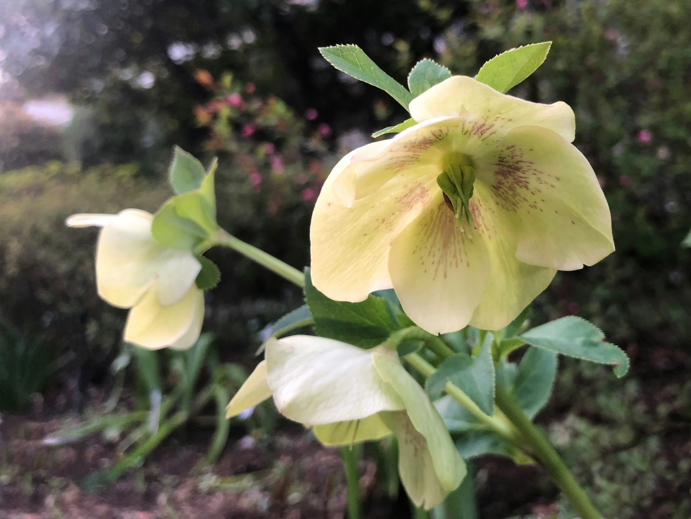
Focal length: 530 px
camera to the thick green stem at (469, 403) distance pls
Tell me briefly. About 0.146 m.
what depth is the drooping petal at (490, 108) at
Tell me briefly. 0.102 m, roughly.
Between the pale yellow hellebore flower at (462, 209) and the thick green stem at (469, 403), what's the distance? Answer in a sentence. I'd say 0.057 m.
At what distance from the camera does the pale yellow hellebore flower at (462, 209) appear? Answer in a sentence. It's 0.120 m away.
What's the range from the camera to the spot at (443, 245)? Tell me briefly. Estimated at 0.125 m.
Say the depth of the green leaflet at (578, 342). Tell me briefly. 0.127 m, roughly.
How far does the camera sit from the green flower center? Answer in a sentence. I'd estimate 0.118 m.
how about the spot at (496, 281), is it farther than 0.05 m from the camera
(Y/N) Y
